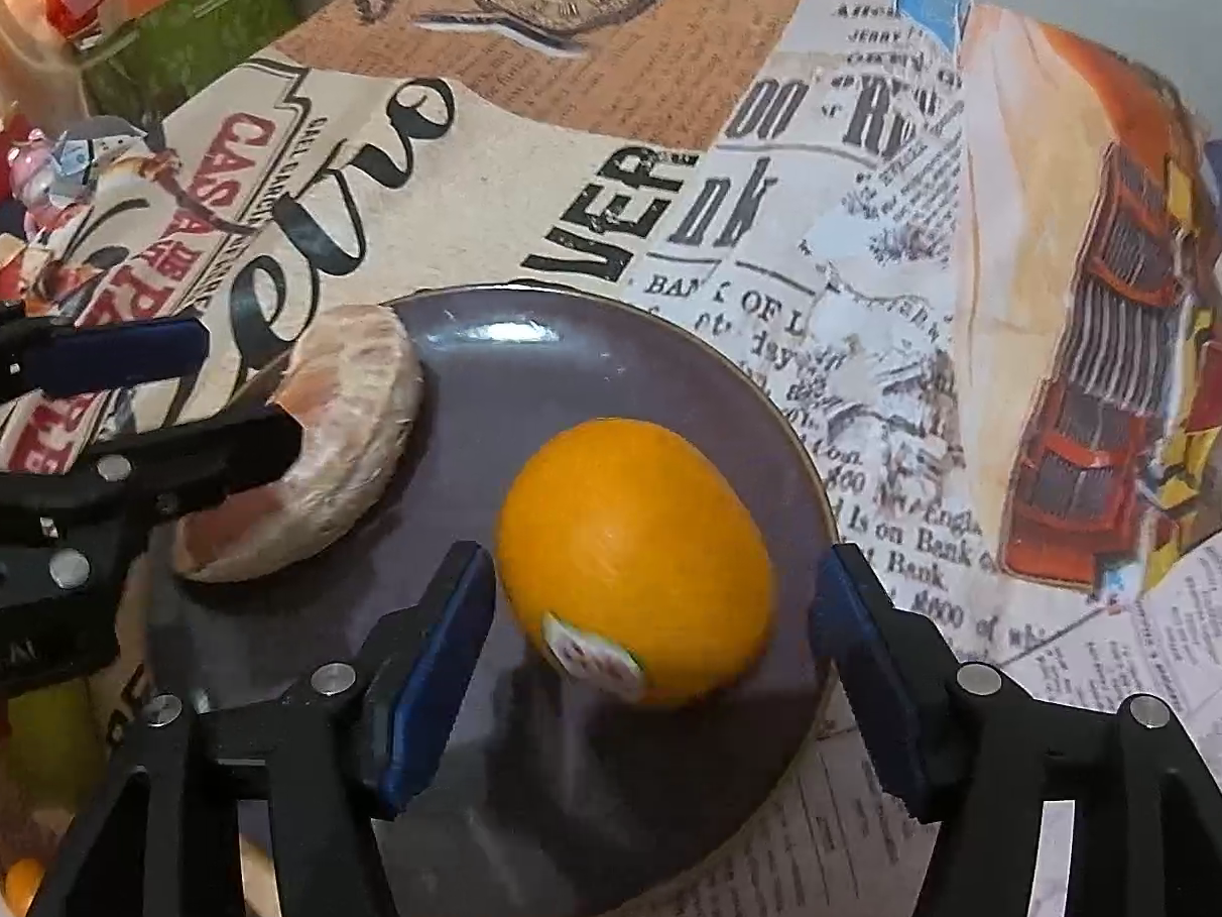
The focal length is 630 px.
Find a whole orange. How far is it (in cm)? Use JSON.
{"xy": [633, 559], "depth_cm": 11.1}
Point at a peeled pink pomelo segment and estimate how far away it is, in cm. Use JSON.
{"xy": [347, 431], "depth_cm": 15.5}
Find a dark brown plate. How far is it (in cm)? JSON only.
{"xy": [489, 824], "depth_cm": 11.3}
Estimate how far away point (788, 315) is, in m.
0.212
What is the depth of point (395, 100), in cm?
28.8
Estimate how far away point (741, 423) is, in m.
0.176
